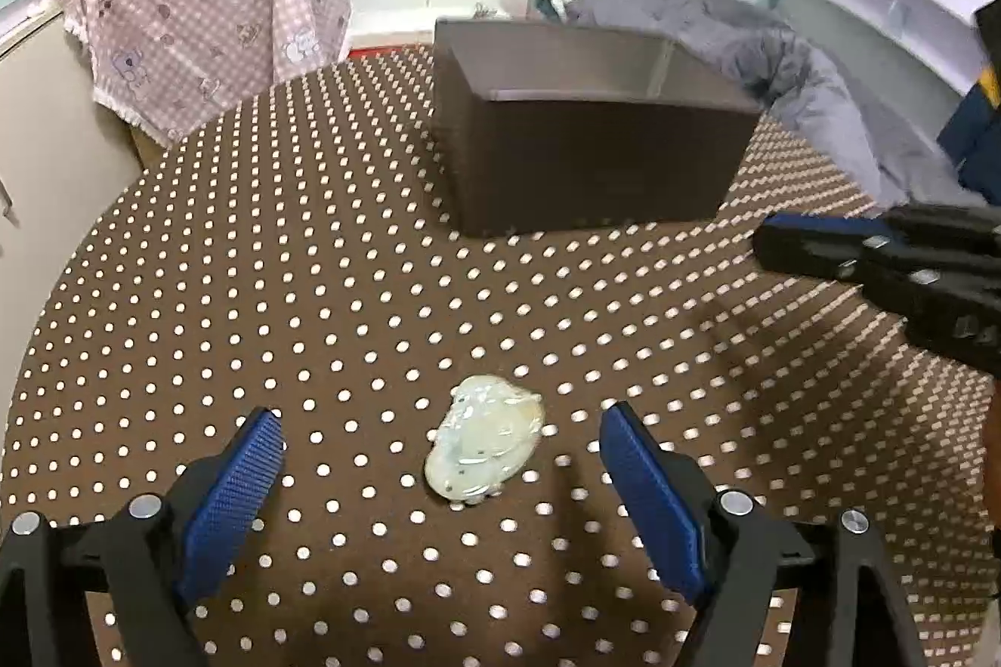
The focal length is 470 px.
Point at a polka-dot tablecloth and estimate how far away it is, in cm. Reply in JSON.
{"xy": [325, 288], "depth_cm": 17.6}
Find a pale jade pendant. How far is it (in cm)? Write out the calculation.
Position in the image: (485, 448)
Endpoints: (439, 424), (527, 462)
Apparent size = sqrt((527 - 439)^2 + (462 - 424)^2) = 96 px
Physical size ≈ 2.8 cm
Distance = focal length * physical size / apparent size = 470 * 2.8 / 96 = 13.7 cm
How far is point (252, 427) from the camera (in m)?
0.10
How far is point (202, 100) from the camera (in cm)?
83.2
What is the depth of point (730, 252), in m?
0.20
